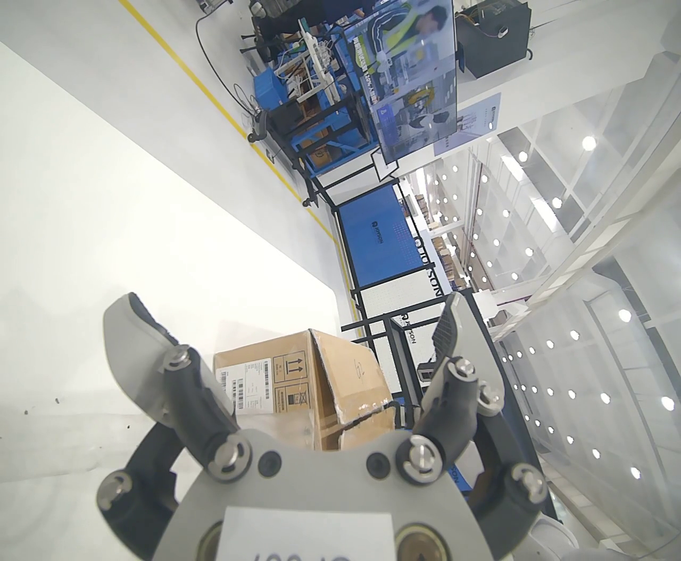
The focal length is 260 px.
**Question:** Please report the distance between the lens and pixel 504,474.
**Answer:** Around 2.6 inches.

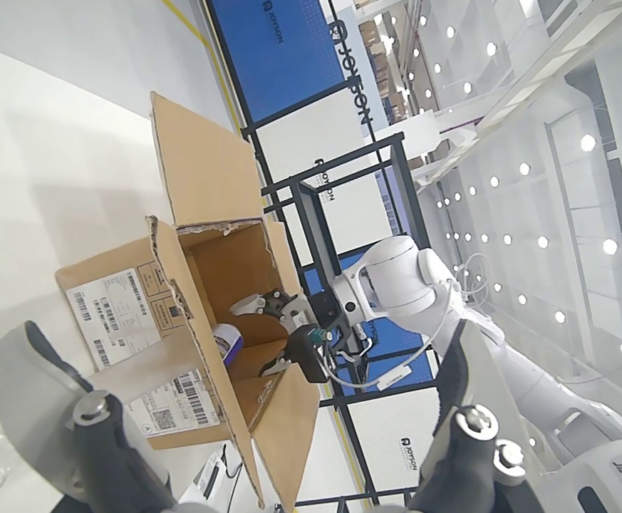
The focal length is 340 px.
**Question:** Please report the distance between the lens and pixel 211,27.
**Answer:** Around 135.0 inches.

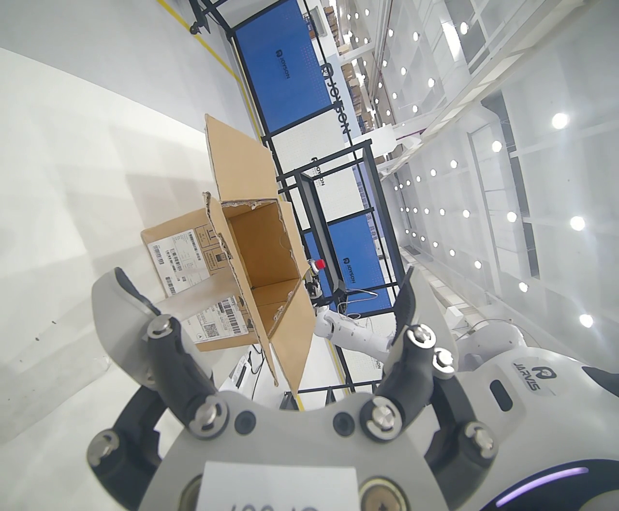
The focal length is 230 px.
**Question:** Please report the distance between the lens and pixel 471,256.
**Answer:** Around 194.6 inches.

